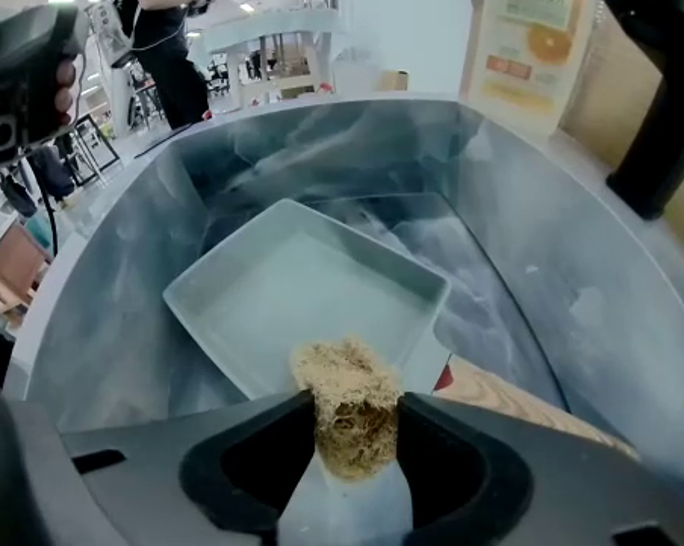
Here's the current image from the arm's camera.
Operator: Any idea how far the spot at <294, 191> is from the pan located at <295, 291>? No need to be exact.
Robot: That's roughly 15 cm.
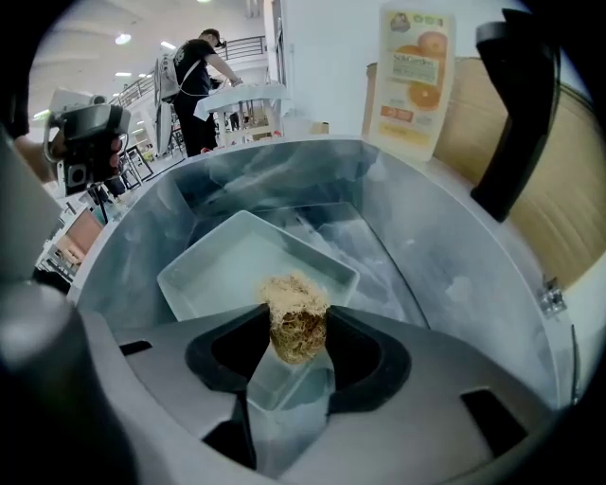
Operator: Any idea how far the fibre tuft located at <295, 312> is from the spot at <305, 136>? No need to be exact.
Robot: That's roughly 26 cm.
